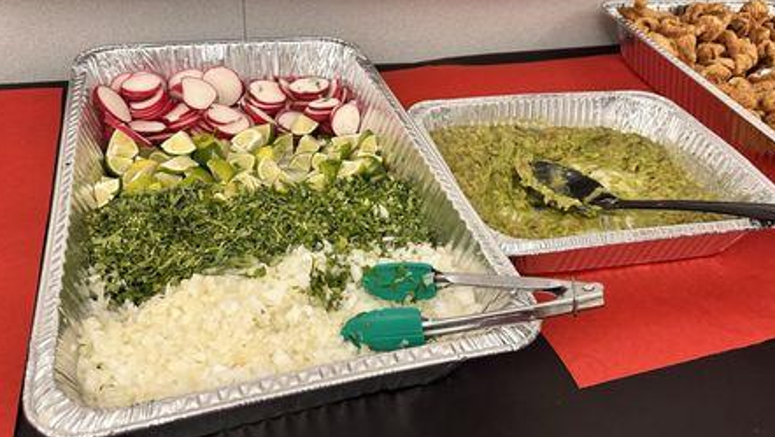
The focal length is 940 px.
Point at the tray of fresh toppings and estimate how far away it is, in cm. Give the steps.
Pixel: (241, 239)
Edge pixels: (41, 299), (444, 179)
Size in pixels = √((444 − 41)² + (299 − 179)²) = 420 px
Physical size ≈ 34.4 cm
Depth = focal length × physical size ÷ size in pixels = 940 × 34.4 ÷ 420 = 77.0 cm
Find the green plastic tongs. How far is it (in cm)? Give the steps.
Pixel: (428, 283)
Edge pixels: (344, 325), (600, 290)
Size in pixels = √((600 − 344)² + (325 − 290)²) = 258 px
Physical size ≈ 18.2 cm
Depth = focal length × physical size ÷ size in pixels = 940 × 18.2 ÷ 258 = 66.3 cm
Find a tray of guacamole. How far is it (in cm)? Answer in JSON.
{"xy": [604, 155], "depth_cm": 91.0}
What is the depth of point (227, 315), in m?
0.695
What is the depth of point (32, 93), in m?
0.977
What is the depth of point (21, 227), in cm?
80.6
